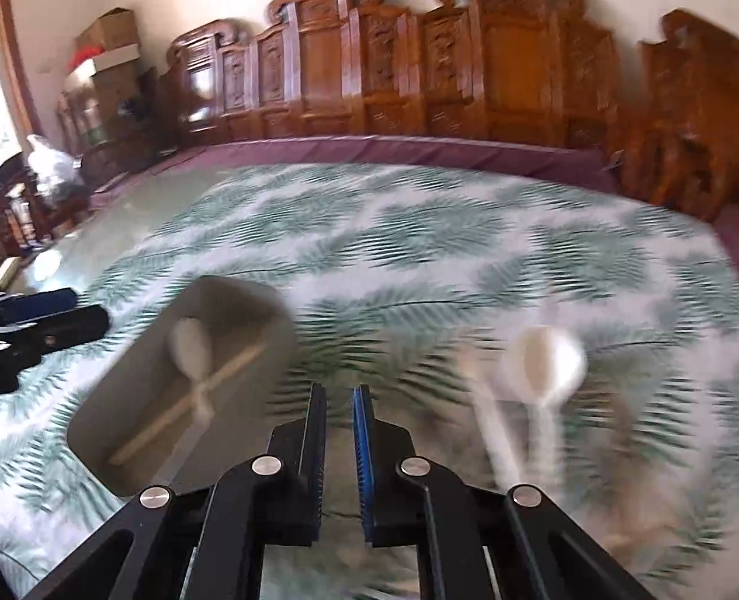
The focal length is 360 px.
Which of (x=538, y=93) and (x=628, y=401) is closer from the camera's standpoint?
(x=628, y=401)

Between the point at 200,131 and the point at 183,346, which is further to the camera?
the point at 200,131

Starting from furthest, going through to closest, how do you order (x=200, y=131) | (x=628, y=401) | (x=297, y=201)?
(x=200, y=131) → (x=297, y=201) → (x=628, y=401)

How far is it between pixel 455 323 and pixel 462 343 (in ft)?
0.082

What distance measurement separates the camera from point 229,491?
65 millimetres

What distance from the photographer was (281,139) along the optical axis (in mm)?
1317

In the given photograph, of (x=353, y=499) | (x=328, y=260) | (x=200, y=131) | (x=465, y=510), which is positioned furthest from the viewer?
(x=200, y=131)

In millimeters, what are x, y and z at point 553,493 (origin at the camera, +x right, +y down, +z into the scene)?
(122, 123, 187)

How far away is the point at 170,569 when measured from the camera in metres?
0.050

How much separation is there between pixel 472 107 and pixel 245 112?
0.968 metres

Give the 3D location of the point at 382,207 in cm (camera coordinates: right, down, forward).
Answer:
(2.0, -13.0, 49.5)

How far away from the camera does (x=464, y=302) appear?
1.093ft

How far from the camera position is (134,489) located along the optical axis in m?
0.203

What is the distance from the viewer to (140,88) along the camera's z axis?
145.7cm

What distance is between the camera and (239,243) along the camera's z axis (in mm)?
467

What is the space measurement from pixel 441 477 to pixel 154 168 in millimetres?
1744

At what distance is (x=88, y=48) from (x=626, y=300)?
7.914ft

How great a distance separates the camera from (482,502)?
0.071 metres

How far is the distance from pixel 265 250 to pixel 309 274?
0.295 ft

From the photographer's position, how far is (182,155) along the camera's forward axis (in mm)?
1442

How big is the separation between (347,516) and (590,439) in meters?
0.177

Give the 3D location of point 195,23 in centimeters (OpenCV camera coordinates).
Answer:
(-81.2, -138.1, 122.0)
